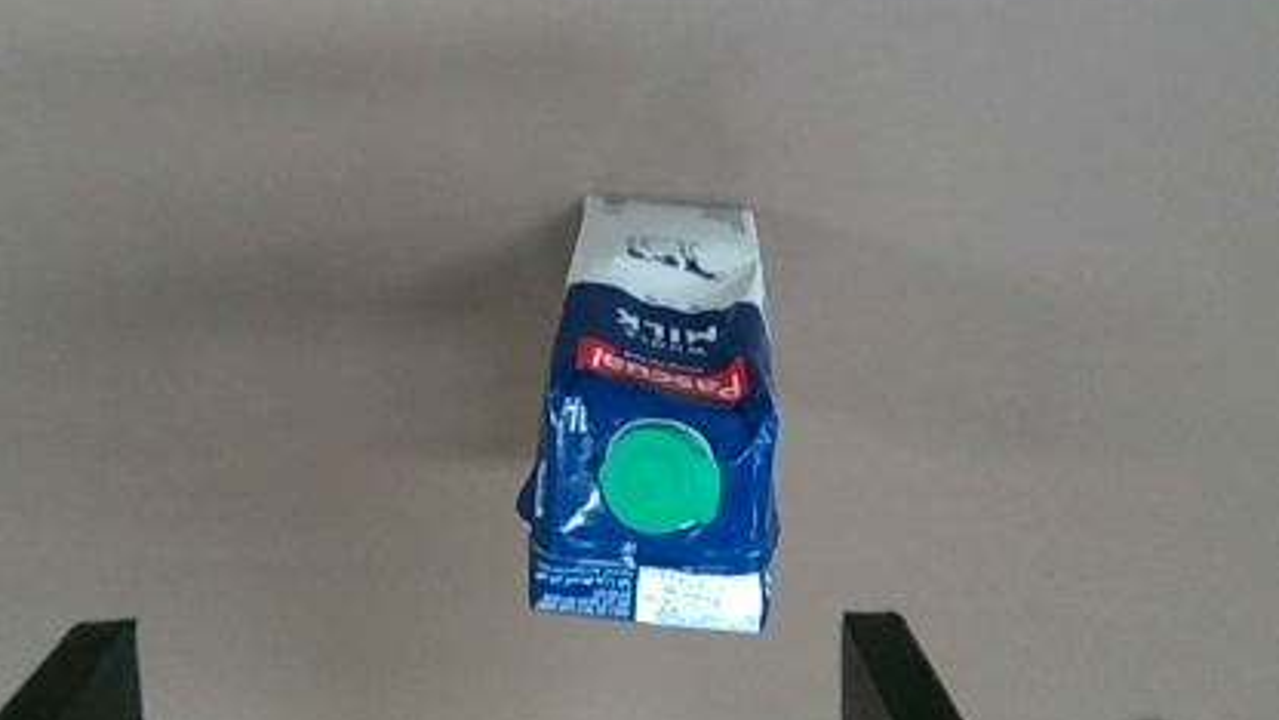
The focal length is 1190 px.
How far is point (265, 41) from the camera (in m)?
0.52
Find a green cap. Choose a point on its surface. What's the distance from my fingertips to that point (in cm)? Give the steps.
Where the fingertips would meet: at (492, 635), depth ≈ 16.4 cm
Green cap: at (662, 475), depth ≈ 34.1 cm
Forward = object depth - fingertip depth = 34.1 - 16.4 = 17.7 cm
Right of the fingertips ≈ 3.7 cm
Down from the fingertips ≈ 1.9 cm
Straight-line distance = sqrt(forward^2 + right^2 + down^2) = sqrt(17.7^2 + 3.7^2 + 1.9^2) = 18.2 cm
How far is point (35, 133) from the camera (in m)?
0.54
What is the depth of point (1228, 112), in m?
0.51
